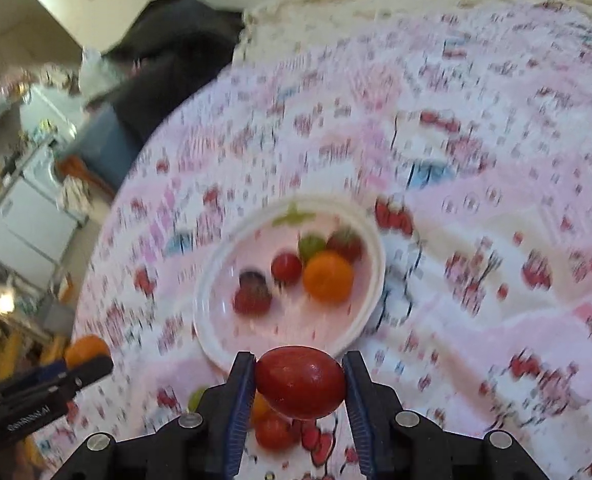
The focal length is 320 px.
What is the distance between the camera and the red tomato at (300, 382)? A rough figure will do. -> Depth: 10 centimetres.
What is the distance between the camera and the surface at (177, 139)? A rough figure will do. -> Depth: 56 centimetres.
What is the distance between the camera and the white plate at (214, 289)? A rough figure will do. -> Depth: 33 centimetres.
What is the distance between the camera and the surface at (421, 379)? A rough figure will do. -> Depth: 19 centimetres.
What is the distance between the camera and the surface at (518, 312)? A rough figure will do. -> Depth: 19 centimetres.
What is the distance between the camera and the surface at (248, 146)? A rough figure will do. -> Depth: 49 centimetres.
